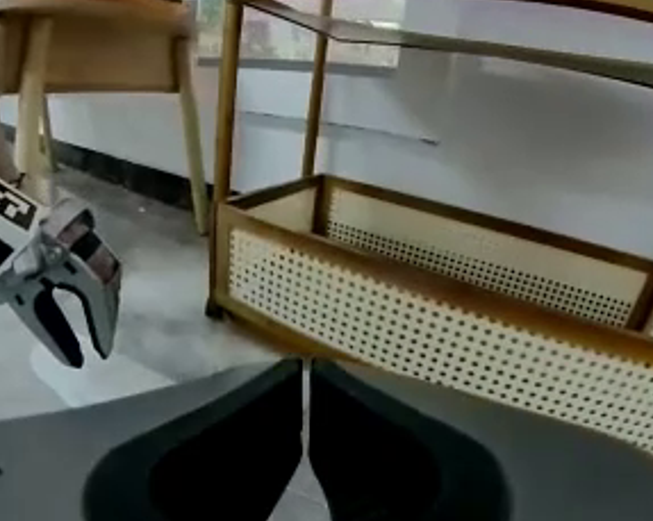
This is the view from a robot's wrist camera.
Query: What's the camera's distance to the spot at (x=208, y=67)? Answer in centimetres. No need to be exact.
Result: roughly 69 cm
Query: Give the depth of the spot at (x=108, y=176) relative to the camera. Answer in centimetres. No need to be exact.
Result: roughly 102 cm
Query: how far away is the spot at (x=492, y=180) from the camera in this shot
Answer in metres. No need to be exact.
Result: roughly 0.55 m
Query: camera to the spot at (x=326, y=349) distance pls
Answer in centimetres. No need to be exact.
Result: roughly 42 cm
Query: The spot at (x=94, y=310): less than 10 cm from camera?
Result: no
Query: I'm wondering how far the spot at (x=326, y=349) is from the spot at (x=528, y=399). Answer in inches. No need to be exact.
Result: roughly 9 in
